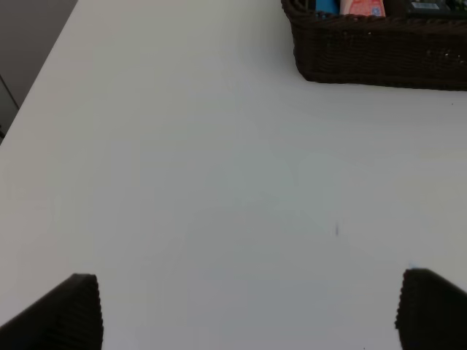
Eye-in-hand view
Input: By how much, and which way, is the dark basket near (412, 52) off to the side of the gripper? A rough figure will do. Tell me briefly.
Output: From here, 18 centimetres to the right.
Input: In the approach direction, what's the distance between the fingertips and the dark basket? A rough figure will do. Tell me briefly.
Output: Close to 37 centimetres.
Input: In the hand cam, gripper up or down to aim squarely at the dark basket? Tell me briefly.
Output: Go up to aim at the dark basket.
